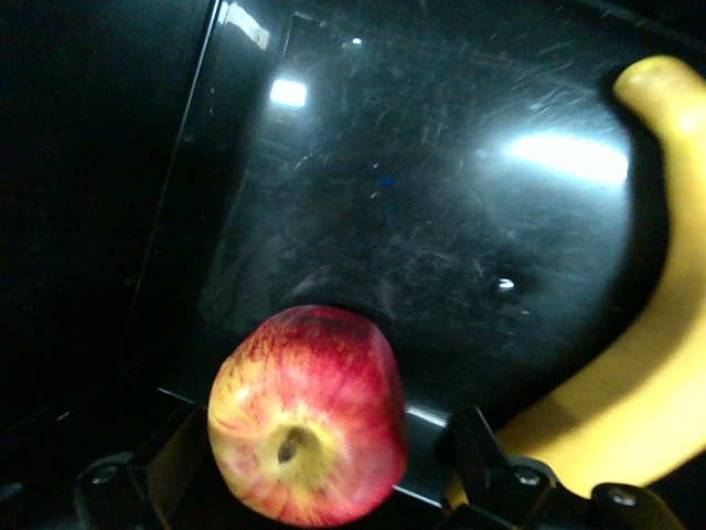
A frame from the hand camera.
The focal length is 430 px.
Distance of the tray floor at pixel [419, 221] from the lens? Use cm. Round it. About 17 cm.
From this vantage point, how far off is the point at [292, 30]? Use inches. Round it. About 6 in.
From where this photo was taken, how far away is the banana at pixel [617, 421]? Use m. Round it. About 0.15 m.
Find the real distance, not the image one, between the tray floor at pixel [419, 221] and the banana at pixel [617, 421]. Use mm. About 101 mm.
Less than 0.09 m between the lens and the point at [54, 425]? No.
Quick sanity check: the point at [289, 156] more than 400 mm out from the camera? No.
